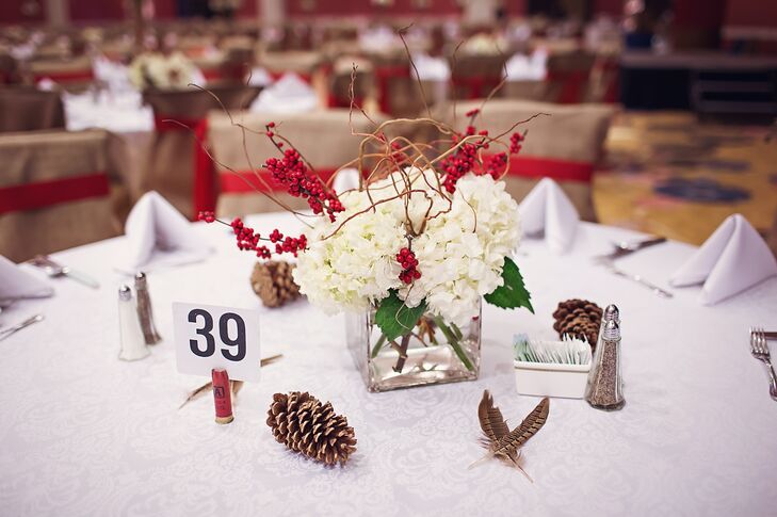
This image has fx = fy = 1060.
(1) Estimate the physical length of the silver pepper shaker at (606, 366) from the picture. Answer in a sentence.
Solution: A ruler laid along the silver pepper shaker at (606, 366) would read about 0.115 metres.
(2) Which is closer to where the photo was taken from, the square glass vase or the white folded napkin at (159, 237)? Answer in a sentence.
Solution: Between the square glass vase and the white folded napkin at (159, 237), the one more in the foreground is the square glass vase.
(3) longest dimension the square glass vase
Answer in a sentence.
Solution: From one end to the other, the square glass vase is roughly 0.152 metres.
